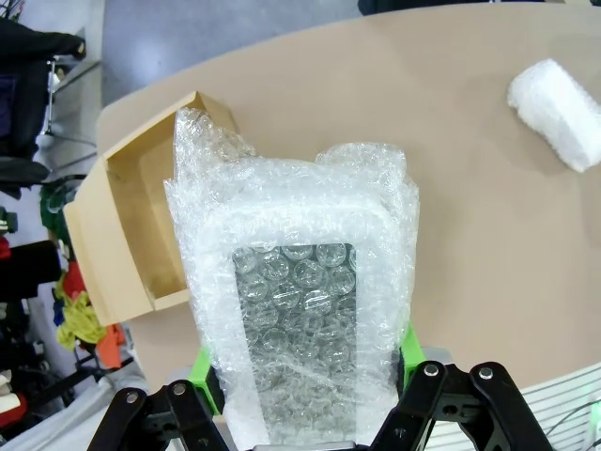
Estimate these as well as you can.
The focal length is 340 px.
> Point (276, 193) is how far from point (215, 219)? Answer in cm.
2.0
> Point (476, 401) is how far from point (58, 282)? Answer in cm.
193.5
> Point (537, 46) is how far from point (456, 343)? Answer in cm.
46.0
